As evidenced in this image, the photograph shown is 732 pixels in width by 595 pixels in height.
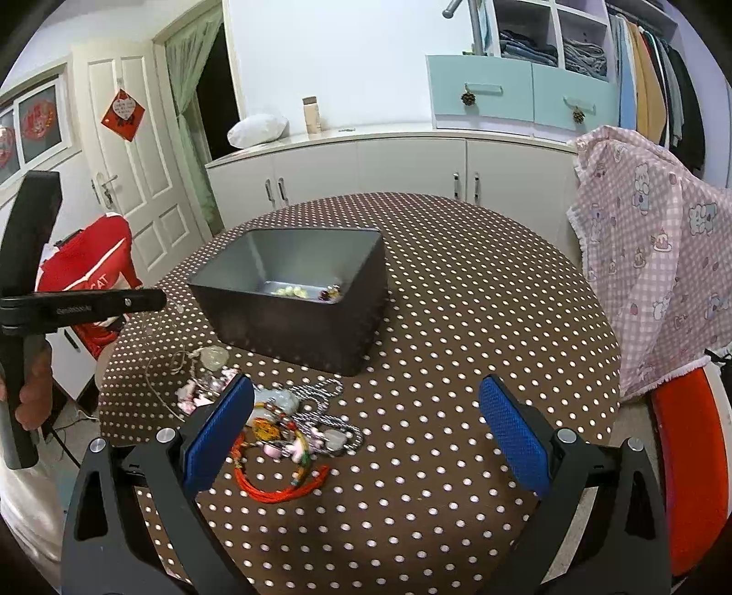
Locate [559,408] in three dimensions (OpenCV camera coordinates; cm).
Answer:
(12.9, 7.3, 14.5)

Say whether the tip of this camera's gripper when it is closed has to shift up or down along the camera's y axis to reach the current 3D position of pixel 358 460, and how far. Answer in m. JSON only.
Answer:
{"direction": "down", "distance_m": 0.059}

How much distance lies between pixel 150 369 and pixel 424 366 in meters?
0.256

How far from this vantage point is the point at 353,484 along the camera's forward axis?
0.443 feet

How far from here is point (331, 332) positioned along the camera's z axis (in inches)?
6.65

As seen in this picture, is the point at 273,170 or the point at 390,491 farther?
the point at 273,170

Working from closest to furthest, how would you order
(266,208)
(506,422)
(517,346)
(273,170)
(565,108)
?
(506,422), (517,346), (565,108), (273,170), (266,208)

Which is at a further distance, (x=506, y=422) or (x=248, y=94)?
(x=248, y=94)

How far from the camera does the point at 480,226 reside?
34.8 cm

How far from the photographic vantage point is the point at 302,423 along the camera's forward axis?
0.163 m

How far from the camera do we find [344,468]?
0.144m

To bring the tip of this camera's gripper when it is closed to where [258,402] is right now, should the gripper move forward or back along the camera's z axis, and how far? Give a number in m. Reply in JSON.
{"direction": "forward", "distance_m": 0.040}

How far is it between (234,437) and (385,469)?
95 millimetres

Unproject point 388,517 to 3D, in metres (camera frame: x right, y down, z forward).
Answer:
(0.012, 0.117, 0.117)

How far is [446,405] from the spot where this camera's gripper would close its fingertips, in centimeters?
7.1

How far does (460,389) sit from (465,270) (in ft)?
0.468

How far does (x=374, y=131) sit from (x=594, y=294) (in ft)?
3.132

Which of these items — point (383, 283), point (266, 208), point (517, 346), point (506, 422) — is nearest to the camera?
point (506, 422)

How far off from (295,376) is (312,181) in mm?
987

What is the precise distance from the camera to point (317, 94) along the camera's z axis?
1.183 m

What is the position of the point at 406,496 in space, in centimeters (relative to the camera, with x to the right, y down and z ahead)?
(2.2, 10.8, 12.6)

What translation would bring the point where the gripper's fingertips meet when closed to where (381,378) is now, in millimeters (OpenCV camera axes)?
(10, 19, 62)

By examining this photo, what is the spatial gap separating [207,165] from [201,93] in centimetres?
135.3

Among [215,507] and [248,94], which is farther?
[248,94]

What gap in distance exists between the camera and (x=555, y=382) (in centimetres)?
16.0

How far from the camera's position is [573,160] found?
0.670 meters

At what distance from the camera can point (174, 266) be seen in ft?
5.830
